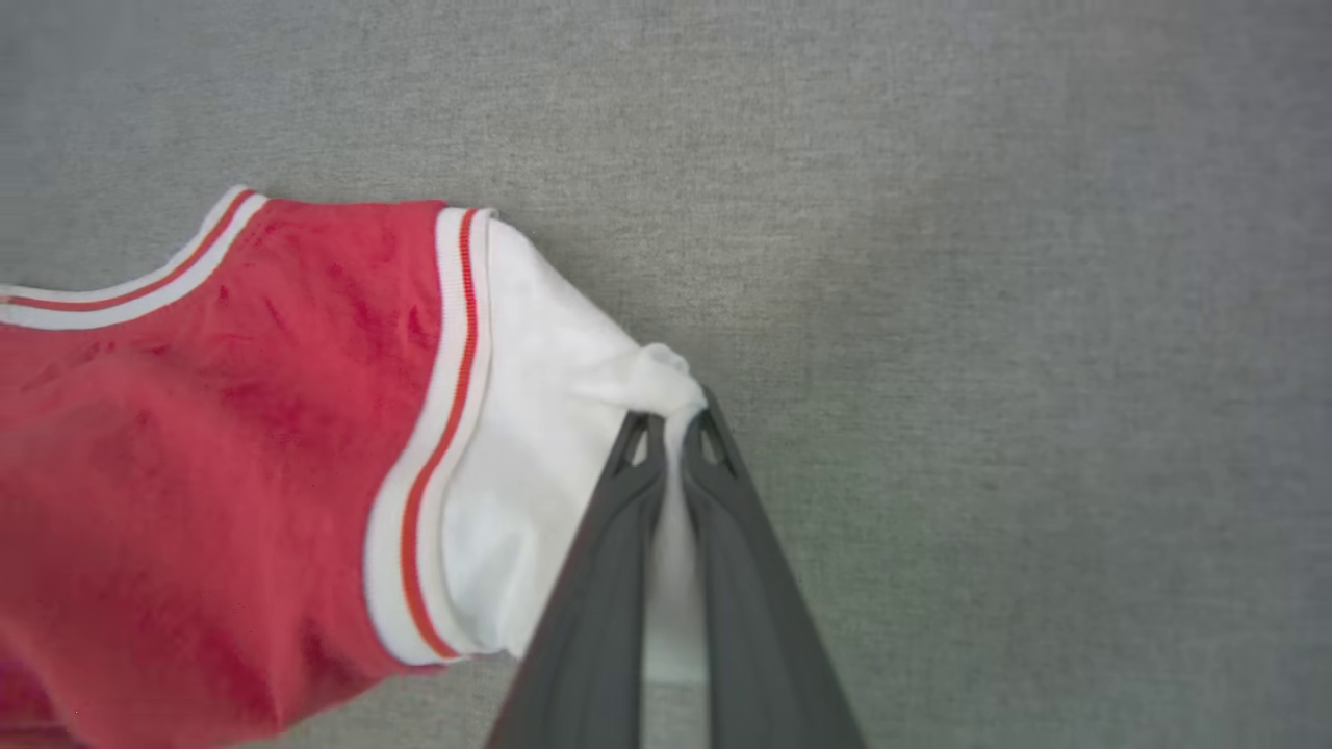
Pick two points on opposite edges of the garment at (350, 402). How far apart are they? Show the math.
Real span ≈ 14.2 cm
Edges: (350, 206), (350, 696)
Span in the image = 696 - 206 = 490 px
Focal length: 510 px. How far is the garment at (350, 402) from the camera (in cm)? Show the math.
Distance from the camera = focal length · real span / span in the image = 510 · 14.2 / 490 = 14.8 cm
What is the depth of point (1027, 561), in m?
0.123
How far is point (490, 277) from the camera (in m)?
0.136
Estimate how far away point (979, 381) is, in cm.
12.7
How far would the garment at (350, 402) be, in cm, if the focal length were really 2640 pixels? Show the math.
Distance from the camera = focal length · real span / span in the image = 2640 · 14.2 / 490 = 76.5 cm
